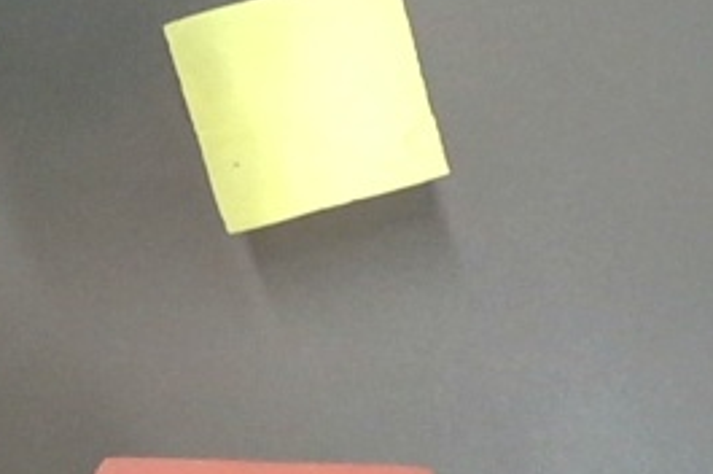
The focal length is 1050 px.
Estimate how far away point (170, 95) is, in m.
0.338
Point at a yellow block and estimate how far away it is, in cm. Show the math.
Pixel: (305, 95)
Endpoints: (197, 132), (419, 66)
Apparent size = √((419 - 197)² + (132 - 66)²) = 232 px
True size ≈ 6.2 cm
Depth = focal length × true size / apparent size = 1050 × 6.2 / 232 = 28.1 cm
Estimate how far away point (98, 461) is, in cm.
36.1
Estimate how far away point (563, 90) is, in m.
0.337
